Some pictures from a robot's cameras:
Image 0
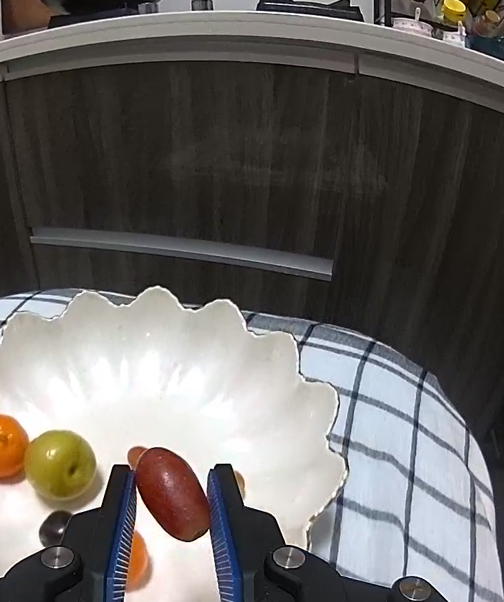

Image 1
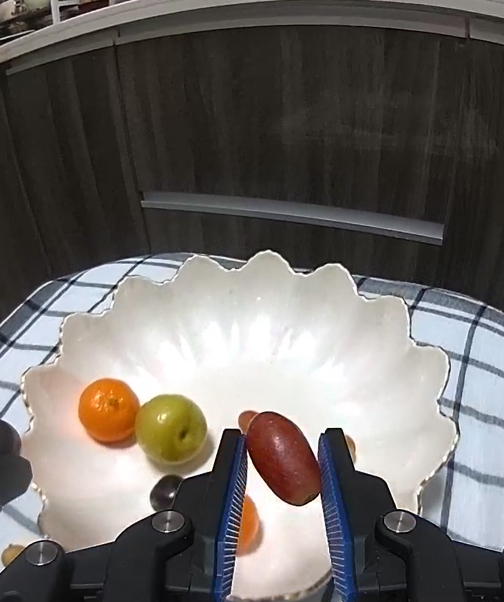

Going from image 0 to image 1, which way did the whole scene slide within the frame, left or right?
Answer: right
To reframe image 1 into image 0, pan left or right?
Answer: right
